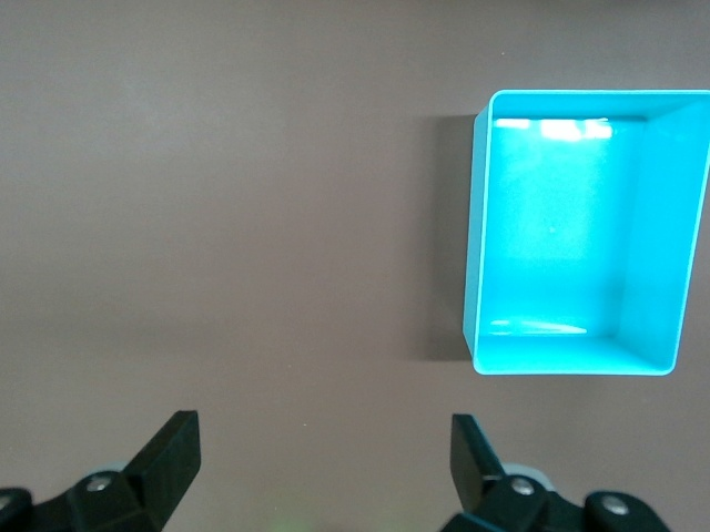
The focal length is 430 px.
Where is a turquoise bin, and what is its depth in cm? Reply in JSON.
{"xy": [555, 222], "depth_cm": 57.1}
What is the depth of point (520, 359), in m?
0.534
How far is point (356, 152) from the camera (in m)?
0.557
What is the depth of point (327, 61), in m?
0.535
